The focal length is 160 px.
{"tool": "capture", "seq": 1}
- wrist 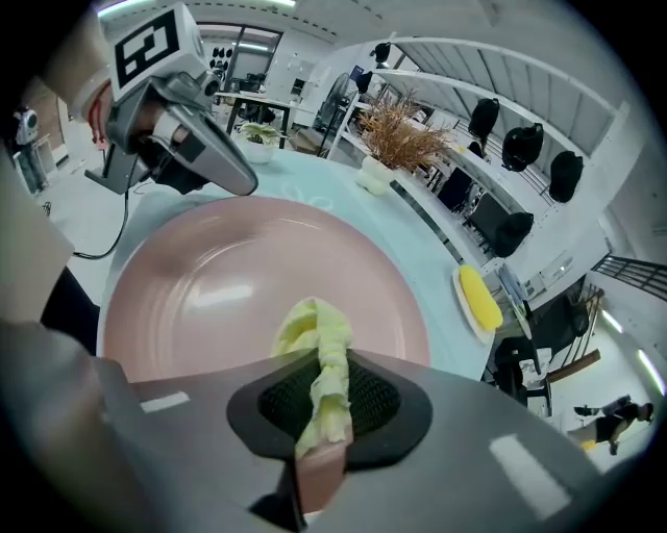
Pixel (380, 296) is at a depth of 7in.
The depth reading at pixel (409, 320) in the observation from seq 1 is 6in.
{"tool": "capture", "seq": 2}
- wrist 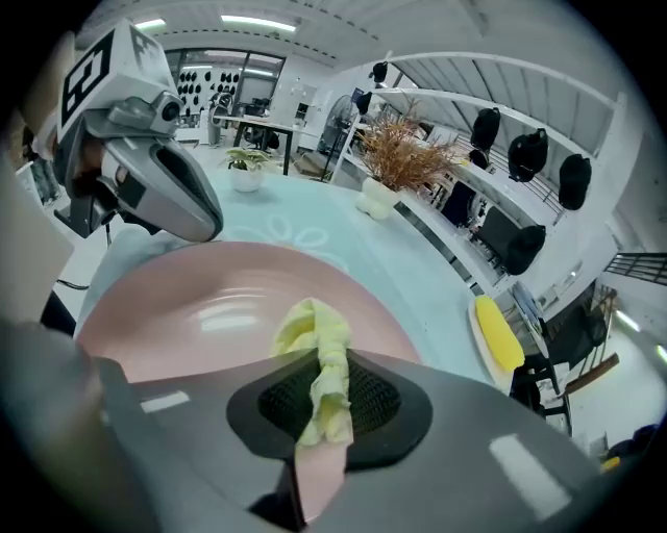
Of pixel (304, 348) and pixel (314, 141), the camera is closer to pixel (304, 348).
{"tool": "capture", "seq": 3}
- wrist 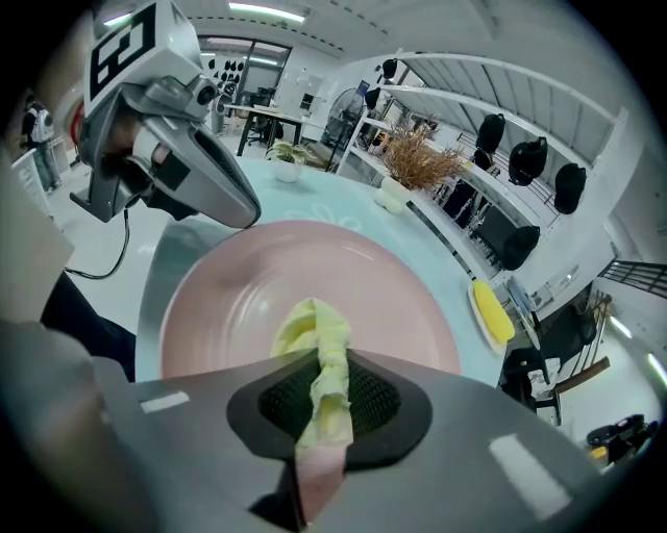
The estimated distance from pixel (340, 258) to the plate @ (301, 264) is 2in.
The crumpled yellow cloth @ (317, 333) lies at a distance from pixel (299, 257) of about 3in.
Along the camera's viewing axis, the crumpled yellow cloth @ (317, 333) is 4in out.
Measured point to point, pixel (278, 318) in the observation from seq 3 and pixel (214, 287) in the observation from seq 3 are 2in apart.
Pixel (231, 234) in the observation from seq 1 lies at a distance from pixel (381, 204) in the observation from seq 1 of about 14in.
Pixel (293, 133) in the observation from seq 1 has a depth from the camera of 103in.
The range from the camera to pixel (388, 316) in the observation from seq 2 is 5in.
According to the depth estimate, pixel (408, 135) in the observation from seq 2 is 9in from the camera.
